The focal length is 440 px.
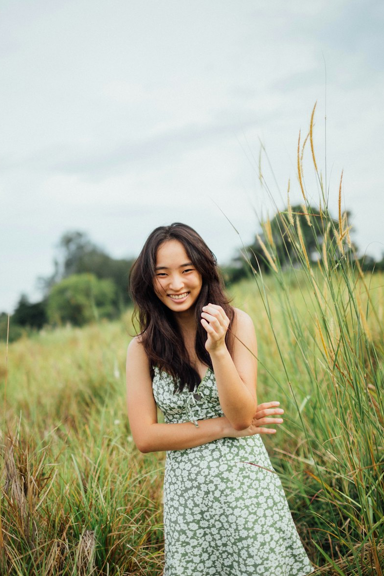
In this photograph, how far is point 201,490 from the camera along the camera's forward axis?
5.96ft

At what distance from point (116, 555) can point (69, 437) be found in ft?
3.80

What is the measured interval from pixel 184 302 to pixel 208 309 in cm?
34

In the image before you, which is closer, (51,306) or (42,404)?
(42,404)

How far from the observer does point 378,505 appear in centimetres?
179

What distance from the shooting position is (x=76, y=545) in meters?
1.92

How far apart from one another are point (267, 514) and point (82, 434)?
7.09 feet

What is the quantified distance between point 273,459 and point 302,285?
132 centimetres

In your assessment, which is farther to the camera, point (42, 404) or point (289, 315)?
point (42, 404)

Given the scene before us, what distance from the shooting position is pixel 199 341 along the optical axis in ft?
6.48

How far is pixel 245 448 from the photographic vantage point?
185 centimetres

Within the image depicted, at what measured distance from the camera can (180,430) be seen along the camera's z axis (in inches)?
71.1

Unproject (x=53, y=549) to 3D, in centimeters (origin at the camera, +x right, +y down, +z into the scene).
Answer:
(-53, 100, 169)

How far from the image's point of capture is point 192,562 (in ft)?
5.93

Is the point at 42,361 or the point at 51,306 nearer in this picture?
the point at 42,361

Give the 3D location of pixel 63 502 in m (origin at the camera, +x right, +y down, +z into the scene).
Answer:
(-0.62, 1.02, 2.12)

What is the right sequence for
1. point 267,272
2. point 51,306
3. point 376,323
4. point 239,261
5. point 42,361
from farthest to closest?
point 51,306 → point 267,272 → point 42,361 → point 239,261 → point 376,323

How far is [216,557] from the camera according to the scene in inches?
72.8

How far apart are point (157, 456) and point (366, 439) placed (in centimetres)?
189

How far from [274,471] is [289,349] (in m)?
1.51

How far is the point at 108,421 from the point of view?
375 centimetres

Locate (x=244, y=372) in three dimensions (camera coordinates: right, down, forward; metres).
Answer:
(0.21, 0.35, 1.83)

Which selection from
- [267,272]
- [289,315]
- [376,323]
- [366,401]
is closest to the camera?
[366,401]
